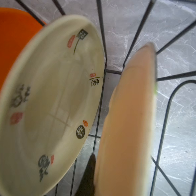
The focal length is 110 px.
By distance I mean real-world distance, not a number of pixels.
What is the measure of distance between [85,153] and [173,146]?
154mm

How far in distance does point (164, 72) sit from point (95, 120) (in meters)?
0.14

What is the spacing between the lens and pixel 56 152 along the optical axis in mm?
126

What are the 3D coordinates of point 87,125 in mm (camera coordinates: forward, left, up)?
(178, 16, -40)

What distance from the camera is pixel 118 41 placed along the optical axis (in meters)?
0.19

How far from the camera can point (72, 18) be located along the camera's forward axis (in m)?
0.07

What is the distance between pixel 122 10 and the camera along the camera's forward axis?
0.19 meters

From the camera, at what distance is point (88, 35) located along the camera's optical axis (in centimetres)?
10.8

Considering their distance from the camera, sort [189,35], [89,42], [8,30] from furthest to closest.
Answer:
[189,35] > [89,42] > [8,30]

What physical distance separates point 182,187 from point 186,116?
11.7 centimetres

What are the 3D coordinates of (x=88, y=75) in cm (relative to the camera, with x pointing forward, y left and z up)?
(15.5, 1.2, 2.9)

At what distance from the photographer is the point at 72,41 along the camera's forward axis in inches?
3.78

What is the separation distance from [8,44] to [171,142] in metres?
0.25

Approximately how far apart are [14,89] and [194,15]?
0.26 m

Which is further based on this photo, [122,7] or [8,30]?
[122,7]

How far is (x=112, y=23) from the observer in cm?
18.9

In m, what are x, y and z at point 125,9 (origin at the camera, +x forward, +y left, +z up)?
(0.185, -0.046, 0.139)

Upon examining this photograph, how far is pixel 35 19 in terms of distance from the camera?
0.10 metres

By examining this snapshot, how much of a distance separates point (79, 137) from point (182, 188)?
0.20 metres

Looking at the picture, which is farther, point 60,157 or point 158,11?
point 158,11

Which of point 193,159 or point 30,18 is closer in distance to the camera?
point 30,18

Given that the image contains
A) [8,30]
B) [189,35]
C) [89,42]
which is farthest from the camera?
[189,35]

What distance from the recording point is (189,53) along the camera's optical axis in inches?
6.98
